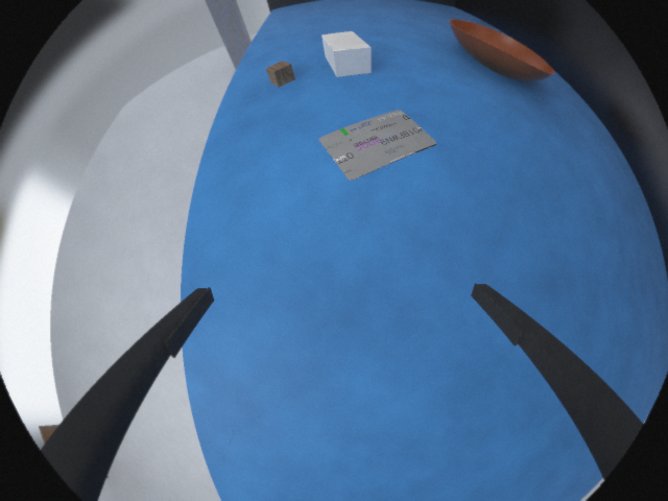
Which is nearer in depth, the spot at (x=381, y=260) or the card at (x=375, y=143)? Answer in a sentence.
I'd say the spot at (x=381, y=260).
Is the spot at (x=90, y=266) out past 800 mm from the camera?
yes
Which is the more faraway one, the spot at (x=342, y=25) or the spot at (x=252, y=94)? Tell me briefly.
the spot at (x=342, y=25)
